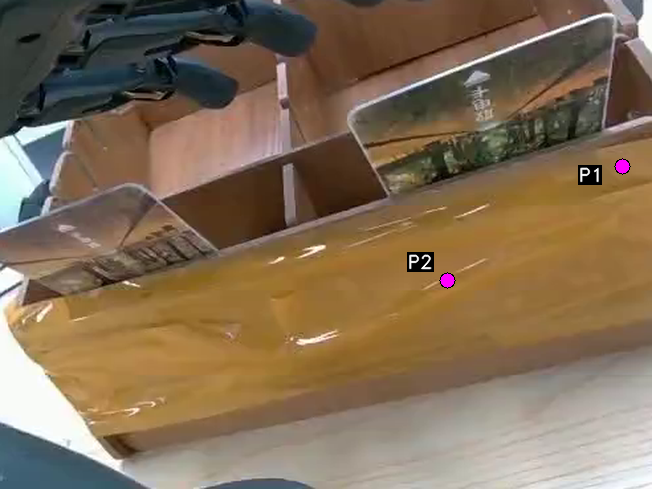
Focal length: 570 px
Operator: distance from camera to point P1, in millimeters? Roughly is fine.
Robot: ~134 millimeters
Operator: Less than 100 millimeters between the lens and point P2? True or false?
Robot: false
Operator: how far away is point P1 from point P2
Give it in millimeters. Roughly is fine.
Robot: ~50 millimeters
